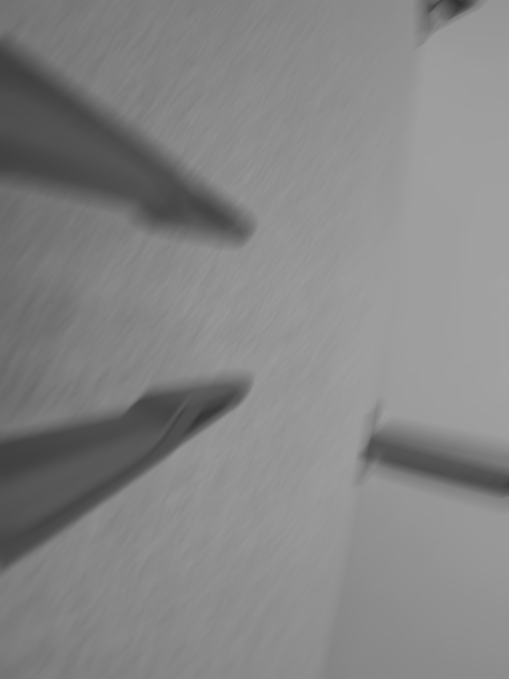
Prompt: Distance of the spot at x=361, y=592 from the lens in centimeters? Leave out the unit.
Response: 48.6

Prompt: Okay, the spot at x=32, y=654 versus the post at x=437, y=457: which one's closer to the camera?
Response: spot at x=32, y=654

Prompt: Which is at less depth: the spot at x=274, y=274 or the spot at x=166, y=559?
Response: spot at x=166, y=559

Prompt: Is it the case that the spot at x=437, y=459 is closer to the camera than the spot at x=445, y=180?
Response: yes

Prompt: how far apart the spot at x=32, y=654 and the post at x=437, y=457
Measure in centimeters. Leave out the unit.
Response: 50.7

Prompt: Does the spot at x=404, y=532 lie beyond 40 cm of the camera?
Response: yes

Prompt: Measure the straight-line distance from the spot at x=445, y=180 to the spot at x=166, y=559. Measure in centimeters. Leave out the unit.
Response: 74.2

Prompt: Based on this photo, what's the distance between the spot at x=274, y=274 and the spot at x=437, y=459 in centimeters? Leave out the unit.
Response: 44.3

